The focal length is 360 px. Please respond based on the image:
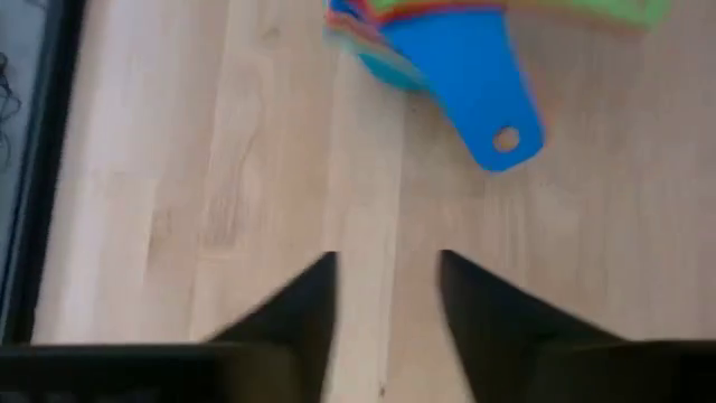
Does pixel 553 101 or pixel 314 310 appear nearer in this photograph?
pixel 314 310

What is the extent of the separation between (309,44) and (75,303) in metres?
0.277

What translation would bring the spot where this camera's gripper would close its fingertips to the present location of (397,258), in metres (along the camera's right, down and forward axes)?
(0.011, 0.012, 0.102)

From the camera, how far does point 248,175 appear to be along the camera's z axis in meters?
0.251

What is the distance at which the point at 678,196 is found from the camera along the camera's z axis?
0.564 ft

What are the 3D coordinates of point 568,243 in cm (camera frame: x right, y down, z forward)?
(10.7, 2.0, 18.5)

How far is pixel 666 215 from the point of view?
0.567 ft

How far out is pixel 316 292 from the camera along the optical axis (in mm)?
75

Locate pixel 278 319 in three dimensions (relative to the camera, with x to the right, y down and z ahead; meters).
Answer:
(-0.015, 0.020, 0.064)

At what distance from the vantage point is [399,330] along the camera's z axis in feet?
0.679

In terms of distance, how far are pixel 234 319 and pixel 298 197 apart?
9.3cm

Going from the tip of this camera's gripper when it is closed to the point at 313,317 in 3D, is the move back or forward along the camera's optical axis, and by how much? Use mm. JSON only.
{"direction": "back", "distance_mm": 44}

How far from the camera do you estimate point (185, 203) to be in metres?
0.266

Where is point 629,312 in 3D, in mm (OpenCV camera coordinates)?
(130, 52, 173)

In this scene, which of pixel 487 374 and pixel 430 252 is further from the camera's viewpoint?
pixel 430 252

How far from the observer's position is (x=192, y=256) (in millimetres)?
259

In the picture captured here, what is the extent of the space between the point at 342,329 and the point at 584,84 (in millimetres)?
192

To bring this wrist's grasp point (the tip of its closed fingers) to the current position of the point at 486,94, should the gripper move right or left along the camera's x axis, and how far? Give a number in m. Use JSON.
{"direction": "right", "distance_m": 0.041}

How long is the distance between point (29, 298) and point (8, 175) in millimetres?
105

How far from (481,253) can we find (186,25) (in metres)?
0.280

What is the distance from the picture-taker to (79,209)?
11.83 inches

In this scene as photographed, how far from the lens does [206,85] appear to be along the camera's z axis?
0.272 metres

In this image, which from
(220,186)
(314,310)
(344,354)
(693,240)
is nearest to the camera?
(314,310)

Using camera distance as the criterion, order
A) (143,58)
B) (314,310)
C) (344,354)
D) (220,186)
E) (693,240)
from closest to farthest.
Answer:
(314,310), (693,240), (344,354), (220,186), (143,58)

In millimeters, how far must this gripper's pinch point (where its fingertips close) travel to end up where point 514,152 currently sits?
78

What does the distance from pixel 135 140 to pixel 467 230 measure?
264 mm

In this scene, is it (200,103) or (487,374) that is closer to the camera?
(487,374)
